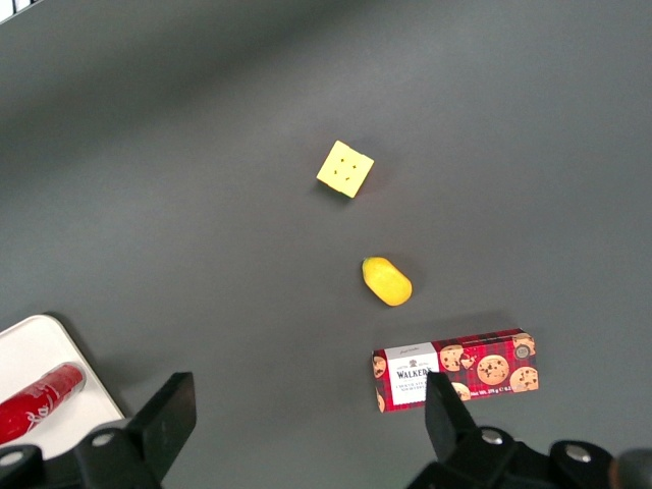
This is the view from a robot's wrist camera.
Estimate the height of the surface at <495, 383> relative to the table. Its height is 3.9 cm.
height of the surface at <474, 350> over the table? It's 3.9 cm up.
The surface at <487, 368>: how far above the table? It's 3.9 cm up.
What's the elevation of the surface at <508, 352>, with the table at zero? Its height is 3.8 cm.
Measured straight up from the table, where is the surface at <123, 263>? It's 0.0 cm up.
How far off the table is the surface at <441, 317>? Its height is 0.0 cm.
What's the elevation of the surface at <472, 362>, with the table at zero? Its height is 3.9 cm.
